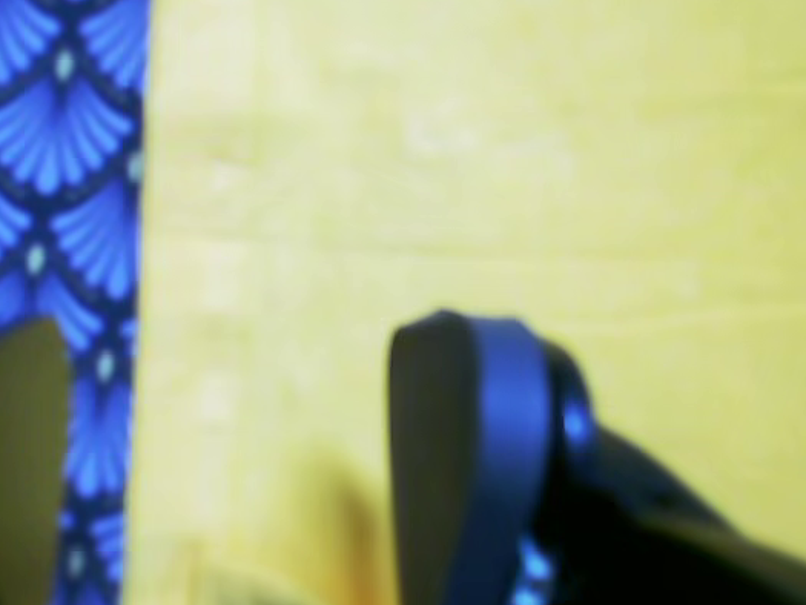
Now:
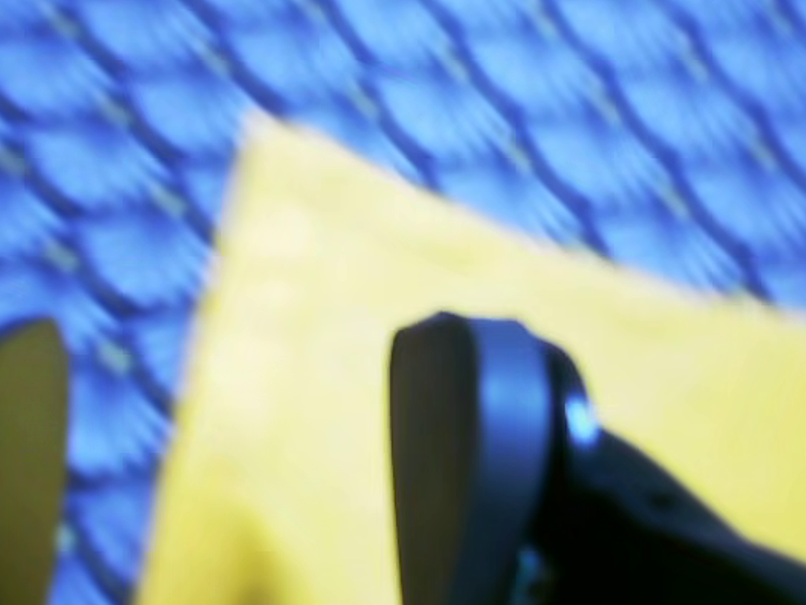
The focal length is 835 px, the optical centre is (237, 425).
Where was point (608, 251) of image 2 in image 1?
out of view
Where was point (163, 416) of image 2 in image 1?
out of view
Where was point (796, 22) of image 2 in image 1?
out of view
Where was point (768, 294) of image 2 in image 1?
out of view
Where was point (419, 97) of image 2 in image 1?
out of view
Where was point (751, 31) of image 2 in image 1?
out of view
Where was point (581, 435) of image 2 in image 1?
on the gripper
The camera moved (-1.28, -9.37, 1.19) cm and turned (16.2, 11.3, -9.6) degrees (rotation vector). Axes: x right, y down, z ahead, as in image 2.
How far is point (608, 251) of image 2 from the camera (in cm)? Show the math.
Match in image 1: out of view, so can't triangulate
Depth ≈ 20.2 cm
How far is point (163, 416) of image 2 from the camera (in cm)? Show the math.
Match in image 1: out of view, so can't triangulate
Depth ≈ 18.5 cm
